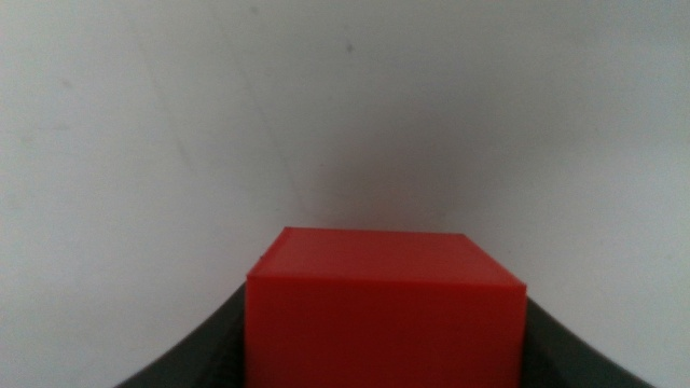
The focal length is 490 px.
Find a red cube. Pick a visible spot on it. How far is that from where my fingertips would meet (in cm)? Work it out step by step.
Where the fingertips would meet: pixel (368, 327), depth ~ 11.9 cm
Red cube: pixel (386, 308), depth ~ 8.8 cm
Ahead = object depth - fingertip depth = 8.8 - 11.9 = -3.1 cm
Right of the fingertips ~ 0.1 cm
Down from the fingertips ~ -1.2 cm
Distance = sqrt(ahead**2 + right**2 + down**2) = sqrt((-3.1)**2 + 0.1**2 + (-1.2)**2) = 3.3 cm
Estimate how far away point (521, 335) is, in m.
0.094
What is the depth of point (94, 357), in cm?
15.0
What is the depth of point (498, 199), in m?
0.154
